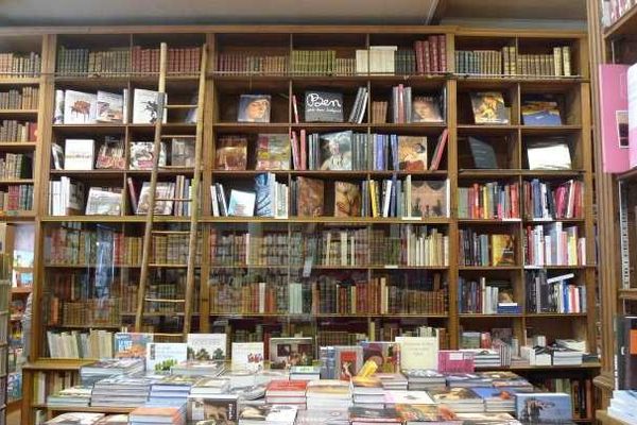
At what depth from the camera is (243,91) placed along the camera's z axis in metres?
5.00

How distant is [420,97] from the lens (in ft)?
16.2

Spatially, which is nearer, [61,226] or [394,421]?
[394,421]

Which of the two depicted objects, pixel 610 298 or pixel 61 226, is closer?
pixel 610 298

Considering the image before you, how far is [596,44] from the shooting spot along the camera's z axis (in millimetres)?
2215

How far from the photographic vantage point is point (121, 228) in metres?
4.75

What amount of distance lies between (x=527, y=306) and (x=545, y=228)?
672mm

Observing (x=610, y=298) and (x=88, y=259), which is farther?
(x=88, y=259)

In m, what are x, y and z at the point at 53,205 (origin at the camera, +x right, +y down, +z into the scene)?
(-2.23, -0.06, 4.75)

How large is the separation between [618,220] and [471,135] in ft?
9.80

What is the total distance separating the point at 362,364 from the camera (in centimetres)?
295

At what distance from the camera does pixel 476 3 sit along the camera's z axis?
4844 mm

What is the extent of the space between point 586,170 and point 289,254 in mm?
2562

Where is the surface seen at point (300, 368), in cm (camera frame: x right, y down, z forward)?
(-9, 84, 306)

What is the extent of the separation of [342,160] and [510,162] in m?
1.50

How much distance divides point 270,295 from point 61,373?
181 cm

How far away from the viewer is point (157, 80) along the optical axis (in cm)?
485

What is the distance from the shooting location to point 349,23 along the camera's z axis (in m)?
4.96

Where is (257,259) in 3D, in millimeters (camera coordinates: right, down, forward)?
(-494, 382, 4562)

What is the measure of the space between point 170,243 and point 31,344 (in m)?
1.39

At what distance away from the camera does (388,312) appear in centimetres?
459
